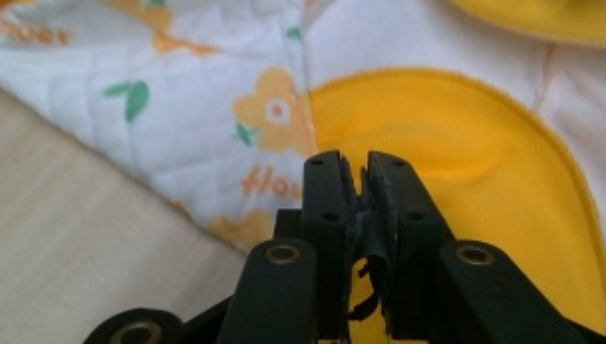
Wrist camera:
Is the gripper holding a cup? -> No, there's no cup in it.
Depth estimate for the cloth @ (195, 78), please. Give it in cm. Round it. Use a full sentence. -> The range from the camera to the cloth @ (195, 78) is 14 centimetres.
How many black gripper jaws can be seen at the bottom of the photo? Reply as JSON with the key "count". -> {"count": 2}
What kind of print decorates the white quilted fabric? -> Orange flowers, green leaves and lettering
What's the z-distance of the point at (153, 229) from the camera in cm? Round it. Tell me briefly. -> The depth of the point at (153, 229) is 12 centimetres.
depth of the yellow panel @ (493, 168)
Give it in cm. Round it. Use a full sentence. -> Relative to the camera, the yellow panel @ (493, 168) sits at a depth of 12 centimetres.
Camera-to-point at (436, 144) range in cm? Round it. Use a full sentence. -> The camera's distance to the point at (436, 144) comes out to 12 centimetres.
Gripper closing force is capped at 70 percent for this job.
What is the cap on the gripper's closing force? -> 70 percent
